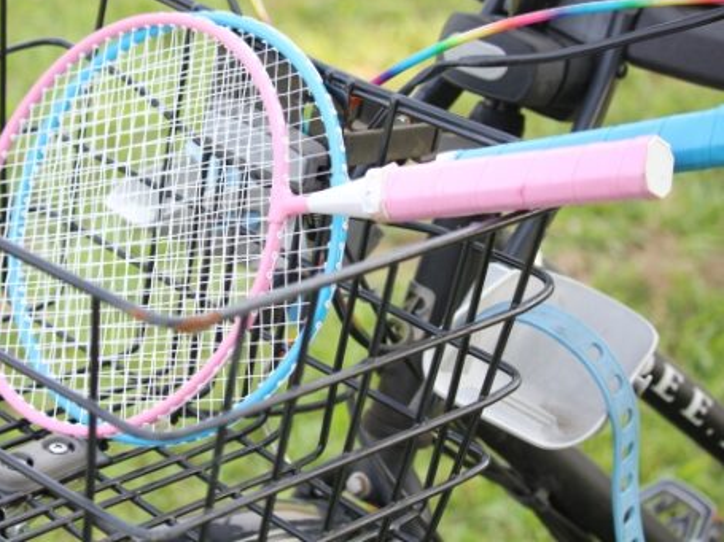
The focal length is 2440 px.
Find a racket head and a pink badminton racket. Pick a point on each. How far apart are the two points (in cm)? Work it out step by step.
Racket head: pixel (304, 177), depth ≈ 115.4 cm
Pink badminton racket: pixel (199, 213), depth ≈ 120.5 cm
Difference across the image ≈ 5.3 cm
Depth difference = 120.5 - 115.4 = 5.1 cm
Total distance = √(difference across the image² + depth difference²) = √(5.3² + 5.1²) = 7.4 cm
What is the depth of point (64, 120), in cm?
129.3
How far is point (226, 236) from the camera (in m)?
1.177
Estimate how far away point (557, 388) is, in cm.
128.9
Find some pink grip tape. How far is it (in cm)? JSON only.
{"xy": [529, 181], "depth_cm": 102.9}
